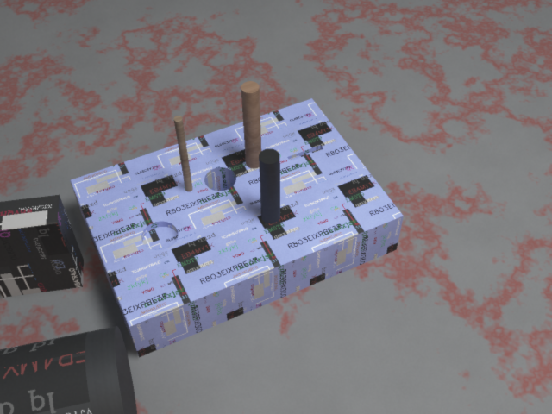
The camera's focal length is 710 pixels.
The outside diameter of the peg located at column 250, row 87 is 11 millimeters.
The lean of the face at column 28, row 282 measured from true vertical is 0 deg.
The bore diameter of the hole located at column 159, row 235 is 23 millimeters.
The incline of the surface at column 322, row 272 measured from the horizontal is 90 deg.
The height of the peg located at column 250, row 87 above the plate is 67 millimeters.
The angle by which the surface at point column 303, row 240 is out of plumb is 90 deg.
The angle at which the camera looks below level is 50 deg.
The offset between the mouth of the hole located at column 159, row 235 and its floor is 5 millimeters.
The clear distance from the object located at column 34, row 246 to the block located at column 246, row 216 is 10 millimeters.
